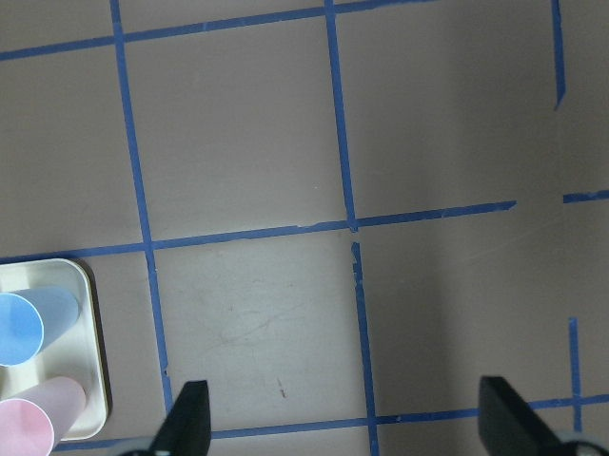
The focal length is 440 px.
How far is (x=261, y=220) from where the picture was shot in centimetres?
50.9

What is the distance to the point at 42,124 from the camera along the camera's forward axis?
1.665 ft

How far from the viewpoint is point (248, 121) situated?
0.50m

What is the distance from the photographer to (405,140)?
1.625 ft

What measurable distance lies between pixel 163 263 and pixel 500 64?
443 mm

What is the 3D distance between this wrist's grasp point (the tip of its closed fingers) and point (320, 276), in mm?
352

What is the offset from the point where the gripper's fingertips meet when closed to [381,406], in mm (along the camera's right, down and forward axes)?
(75, 152, 364)

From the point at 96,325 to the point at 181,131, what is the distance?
9.92 inches

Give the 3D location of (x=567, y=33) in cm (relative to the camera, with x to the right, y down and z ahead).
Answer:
(28.4, -21.5, 47.9)

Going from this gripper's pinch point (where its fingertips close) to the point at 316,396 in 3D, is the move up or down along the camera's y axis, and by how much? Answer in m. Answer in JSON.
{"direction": "down", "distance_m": 0.142}

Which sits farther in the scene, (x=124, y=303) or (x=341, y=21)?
(x=124, y=303)

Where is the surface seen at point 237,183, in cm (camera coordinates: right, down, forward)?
(-8.0, -5.3, 50.6)

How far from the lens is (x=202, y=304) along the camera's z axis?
0.52 meters

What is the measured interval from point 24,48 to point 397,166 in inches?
17.53

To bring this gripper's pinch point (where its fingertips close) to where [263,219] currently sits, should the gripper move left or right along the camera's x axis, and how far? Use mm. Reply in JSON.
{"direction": "left", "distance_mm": 63}

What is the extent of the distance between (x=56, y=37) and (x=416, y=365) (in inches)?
22.02

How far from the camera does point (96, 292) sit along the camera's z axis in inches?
20.58

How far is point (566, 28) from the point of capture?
0.48 metres

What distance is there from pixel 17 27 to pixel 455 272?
572 mm

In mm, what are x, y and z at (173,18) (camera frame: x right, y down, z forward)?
(-149, -236, 492)

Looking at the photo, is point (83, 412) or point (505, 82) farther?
point (83, 412)

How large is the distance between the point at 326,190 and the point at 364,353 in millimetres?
197

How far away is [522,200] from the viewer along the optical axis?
0.50 metres

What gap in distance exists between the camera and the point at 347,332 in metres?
0.52
